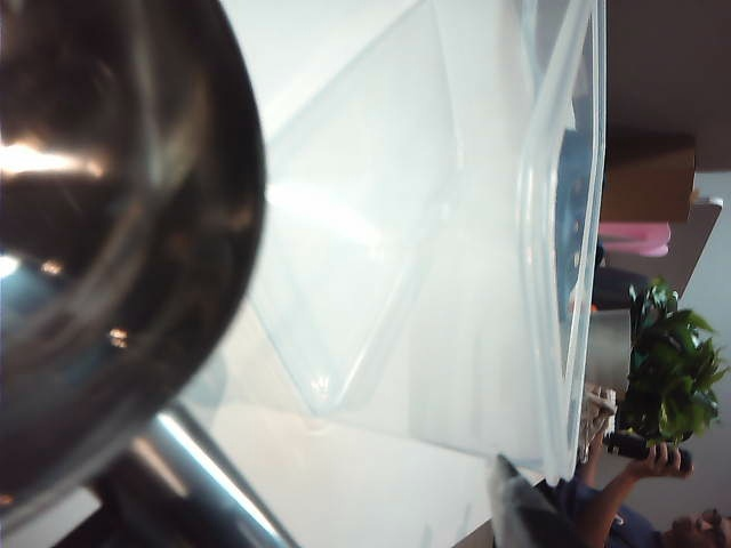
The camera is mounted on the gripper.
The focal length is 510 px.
Which object has the greater depth, pixel (648, 37) or pixel (351, 79)?
Pixel (648, 37).
How far apart, point to point, are pixel (272, 292) and pixel (375, 450)? Measure in centimetres.
Around 13.3 centimeters.
In this picture, how far from the camera is pixel (416, 411)? Measure in centimetres.
Around 34.5 centimeters.
Pixel (375, 450) or pixel (272, 292): which one is farther away from the camera?
Pixel (375, 450).
